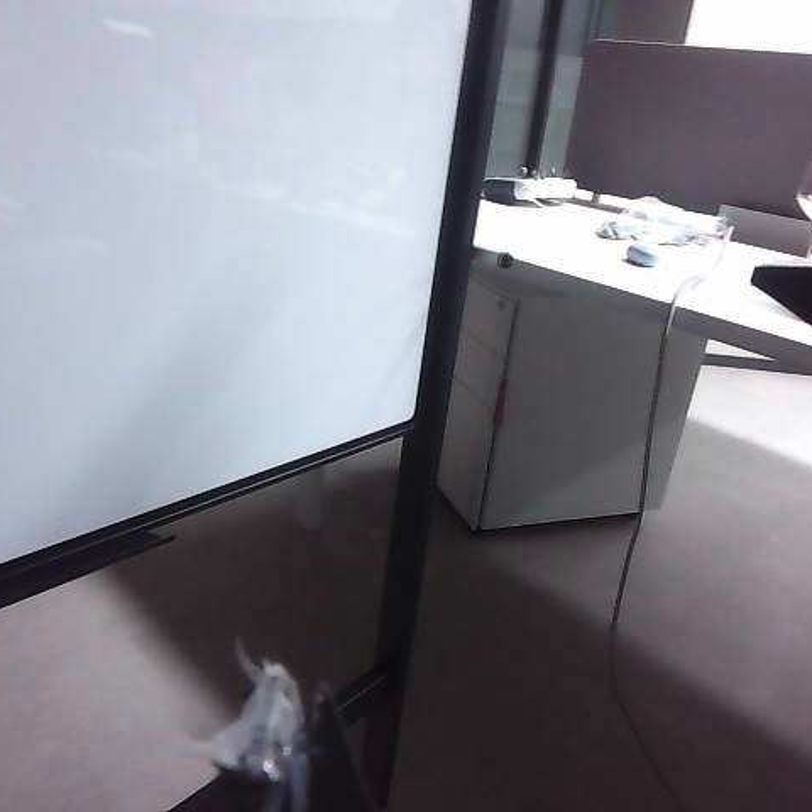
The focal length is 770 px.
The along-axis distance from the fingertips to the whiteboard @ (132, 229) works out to 416 mm.
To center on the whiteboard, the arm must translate left.
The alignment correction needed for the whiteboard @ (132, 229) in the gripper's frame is 148 mm to the left and 58 mm down.
